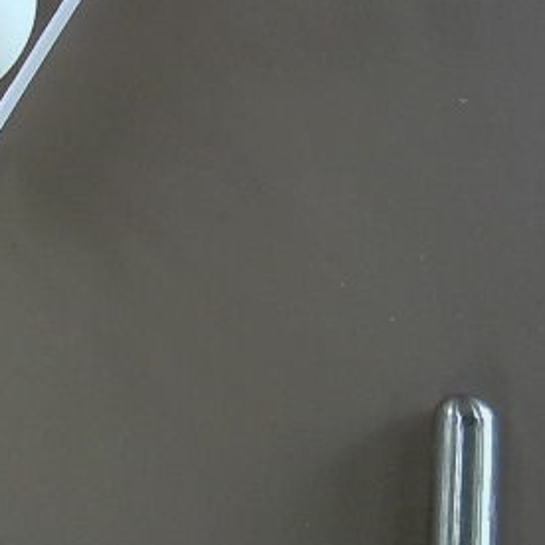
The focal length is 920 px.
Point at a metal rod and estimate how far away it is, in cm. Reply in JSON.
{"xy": [464, 542], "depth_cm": 33.7}
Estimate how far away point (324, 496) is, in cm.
35.9
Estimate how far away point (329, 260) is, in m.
0.37
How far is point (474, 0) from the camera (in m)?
0.39
